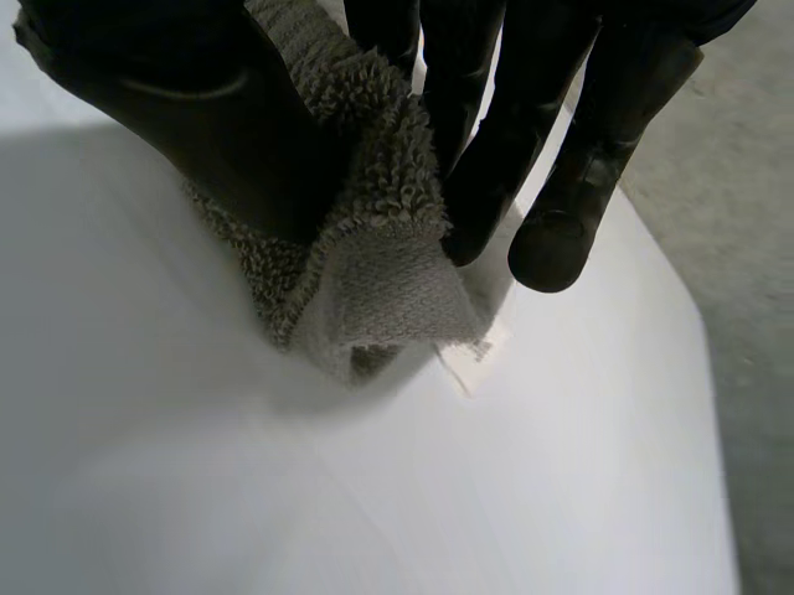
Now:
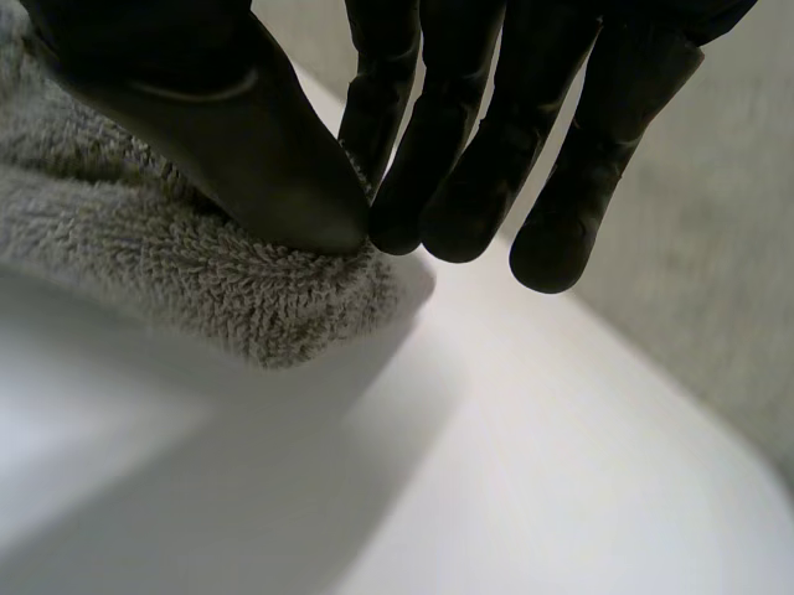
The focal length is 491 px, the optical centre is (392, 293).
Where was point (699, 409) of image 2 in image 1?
[653, 245]
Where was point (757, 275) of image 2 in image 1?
[762, 111]
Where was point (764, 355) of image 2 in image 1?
[735, 201]
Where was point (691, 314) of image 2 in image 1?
[679, 145]
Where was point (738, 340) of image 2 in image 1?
[716, 181]
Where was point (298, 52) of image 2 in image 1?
out of view
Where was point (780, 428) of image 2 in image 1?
[722, 276]
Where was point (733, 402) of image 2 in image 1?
[688, 245]
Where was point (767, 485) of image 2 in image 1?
[690, 319]
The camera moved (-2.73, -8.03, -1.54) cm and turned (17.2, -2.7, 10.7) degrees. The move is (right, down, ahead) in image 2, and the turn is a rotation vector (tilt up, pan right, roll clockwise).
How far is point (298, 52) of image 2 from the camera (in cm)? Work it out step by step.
Match in image 1: out of view, so can't triangulate
Depth: about 68.7 cm
